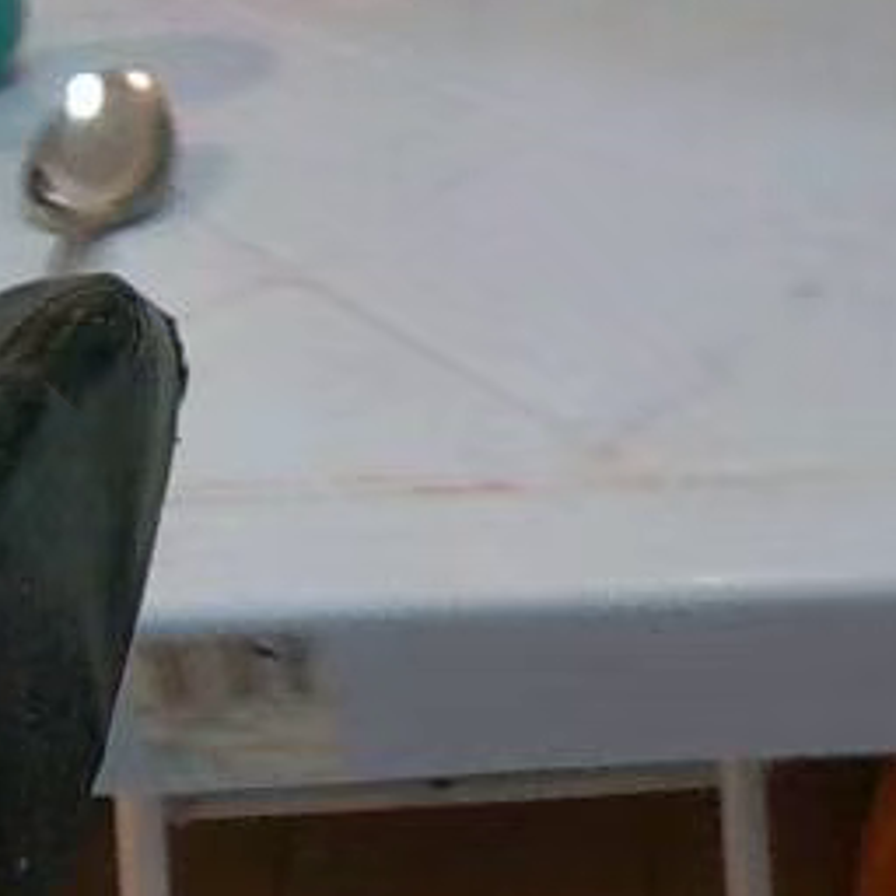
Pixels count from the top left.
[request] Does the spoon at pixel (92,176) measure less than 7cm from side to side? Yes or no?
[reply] Yes
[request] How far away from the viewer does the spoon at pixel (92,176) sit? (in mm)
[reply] 371mm
